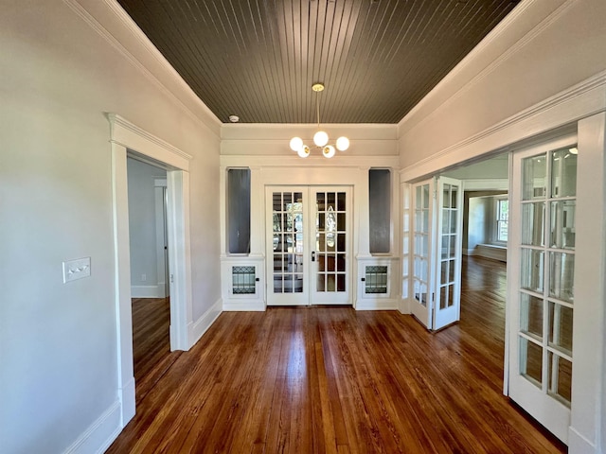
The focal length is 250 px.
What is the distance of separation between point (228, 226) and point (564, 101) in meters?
3.96

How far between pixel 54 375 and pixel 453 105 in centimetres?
383

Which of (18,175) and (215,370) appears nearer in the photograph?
(18,175)

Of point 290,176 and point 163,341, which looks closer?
point 163,341

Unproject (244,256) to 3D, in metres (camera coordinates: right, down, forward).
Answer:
(-0.95, 0.49, 4.09)

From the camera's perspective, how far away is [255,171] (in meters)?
4.04

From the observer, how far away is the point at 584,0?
55.1 inches

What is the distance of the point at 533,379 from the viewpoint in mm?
1929

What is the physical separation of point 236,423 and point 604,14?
338cm

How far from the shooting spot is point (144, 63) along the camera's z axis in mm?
2107

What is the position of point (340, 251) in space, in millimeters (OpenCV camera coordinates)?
(632, 408, 4230)

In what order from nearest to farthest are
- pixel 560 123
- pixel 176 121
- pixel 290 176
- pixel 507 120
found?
pixel 560 123, pixel 507 120, pixel 176 121, pixel 290 176

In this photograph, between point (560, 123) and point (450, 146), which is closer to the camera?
point (560, 123)

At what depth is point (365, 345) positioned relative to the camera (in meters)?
2.99

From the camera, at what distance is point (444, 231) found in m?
3.38

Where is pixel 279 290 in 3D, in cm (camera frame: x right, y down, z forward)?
(-40, 109, 427)

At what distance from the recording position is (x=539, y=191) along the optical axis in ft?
6.19

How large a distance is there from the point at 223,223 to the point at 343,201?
6.54ft

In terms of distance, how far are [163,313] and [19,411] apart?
298 cm

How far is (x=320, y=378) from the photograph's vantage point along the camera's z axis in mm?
2383

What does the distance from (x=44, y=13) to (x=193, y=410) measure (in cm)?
271

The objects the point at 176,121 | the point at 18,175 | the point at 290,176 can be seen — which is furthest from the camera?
the point at 290,176

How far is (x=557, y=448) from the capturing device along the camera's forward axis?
1.65 meters
